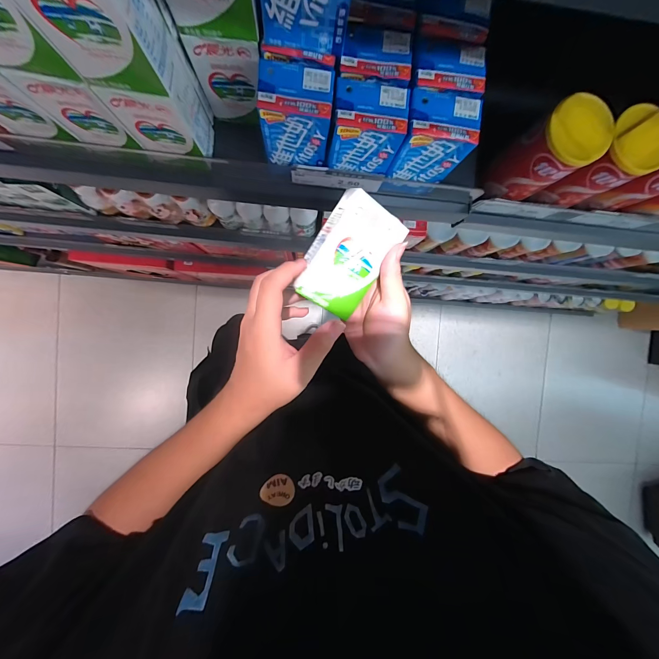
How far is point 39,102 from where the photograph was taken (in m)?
0.256

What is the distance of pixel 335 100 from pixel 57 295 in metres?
1.762

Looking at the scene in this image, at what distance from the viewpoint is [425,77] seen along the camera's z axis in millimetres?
253

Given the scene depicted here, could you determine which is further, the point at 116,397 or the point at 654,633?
the point at 116,397

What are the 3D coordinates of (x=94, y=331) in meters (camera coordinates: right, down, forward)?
(-1.182, 0.008, 1.471)

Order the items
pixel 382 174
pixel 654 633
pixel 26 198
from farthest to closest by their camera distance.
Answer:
1. pixel 26 198
2. pixel 382 174
3. pixel 654 633

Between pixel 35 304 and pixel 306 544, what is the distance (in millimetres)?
1873

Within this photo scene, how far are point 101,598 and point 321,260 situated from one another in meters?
0.280

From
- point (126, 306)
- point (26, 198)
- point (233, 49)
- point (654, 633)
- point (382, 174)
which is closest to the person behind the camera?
point (654, 633)

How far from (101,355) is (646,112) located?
194.2 centimetres

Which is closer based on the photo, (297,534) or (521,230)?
(297,534)

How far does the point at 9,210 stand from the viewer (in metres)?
0.568

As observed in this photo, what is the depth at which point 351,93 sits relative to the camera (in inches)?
9.69

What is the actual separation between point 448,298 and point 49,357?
1939mm

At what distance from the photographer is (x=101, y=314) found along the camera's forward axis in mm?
1470

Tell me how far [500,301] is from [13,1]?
4.900ft

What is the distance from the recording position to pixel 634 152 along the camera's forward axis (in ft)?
0.947

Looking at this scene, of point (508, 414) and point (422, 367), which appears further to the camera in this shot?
point (508, 414)

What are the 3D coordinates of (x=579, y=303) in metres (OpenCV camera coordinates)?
(1.105, -0.115, 1.290)

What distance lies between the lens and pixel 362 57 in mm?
249

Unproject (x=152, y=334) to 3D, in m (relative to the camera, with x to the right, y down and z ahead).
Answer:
(-0.924, 0.028, 1.525)

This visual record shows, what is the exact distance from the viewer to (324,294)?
0.275 meters

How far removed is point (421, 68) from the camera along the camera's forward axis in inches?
9.89
